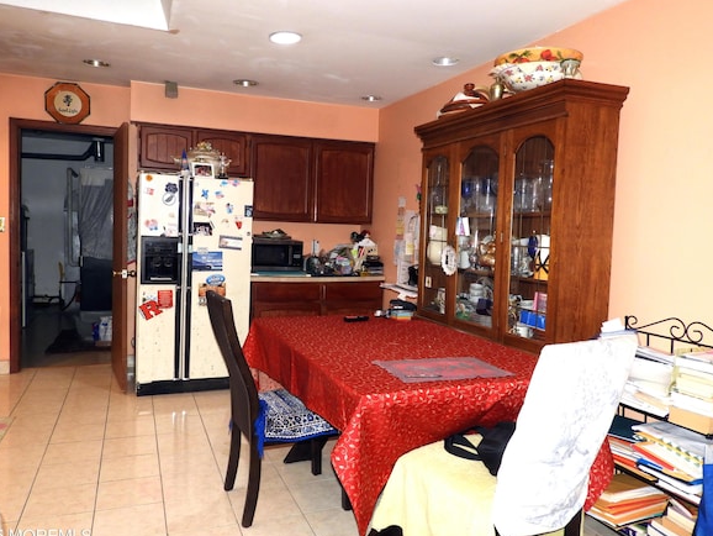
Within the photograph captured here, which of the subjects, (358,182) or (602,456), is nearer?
(602,456)

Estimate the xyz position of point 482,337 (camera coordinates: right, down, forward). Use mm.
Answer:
(692, 382, 3113)

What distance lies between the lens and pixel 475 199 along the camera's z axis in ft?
10.7

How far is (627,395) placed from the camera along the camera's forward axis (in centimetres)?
234

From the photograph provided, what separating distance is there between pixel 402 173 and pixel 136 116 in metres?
2.23

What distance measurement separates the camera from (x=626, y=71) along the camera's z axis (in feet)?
8.94

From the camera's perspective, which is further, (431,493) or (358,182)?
(358,182)

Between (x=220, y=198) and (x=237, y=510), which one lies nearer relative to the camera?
(x=237, y=510)

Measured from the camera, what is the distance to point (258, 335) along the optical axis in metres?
3.09

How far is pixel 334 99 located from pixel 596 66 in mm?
2526

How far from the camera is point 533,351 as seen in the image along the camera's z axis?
2.75m

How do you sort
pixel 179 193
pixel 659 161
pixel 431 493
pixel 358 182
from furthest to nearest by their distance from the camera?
pixel 358 182 → pixel 179 193 → pixel 659 161 → pixel 431 493

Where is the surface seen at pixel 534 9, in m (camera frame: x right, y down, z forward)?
(0.89, -1.29, 2.83)

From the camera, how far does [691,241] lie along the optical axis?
7.91 ft

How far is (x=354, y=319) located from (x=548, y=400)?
1688 millimetres

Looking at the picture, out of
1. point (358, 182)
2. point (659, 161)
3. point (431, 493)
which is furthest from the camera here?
point (358, 182)

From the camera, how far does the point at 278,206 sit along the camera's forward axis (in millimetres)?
4962

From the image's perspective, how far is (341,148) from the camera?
16.9 ft

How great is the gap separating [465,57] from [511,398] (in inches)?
93.7

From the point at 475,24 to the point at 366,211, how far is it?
2428 mm

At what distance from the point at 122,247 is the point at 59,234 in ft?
15.2

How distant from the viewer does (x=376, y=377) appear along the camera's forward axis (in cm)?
203

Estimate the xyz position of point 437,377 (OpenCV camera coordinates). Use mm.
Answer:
(292, 395, 2052)
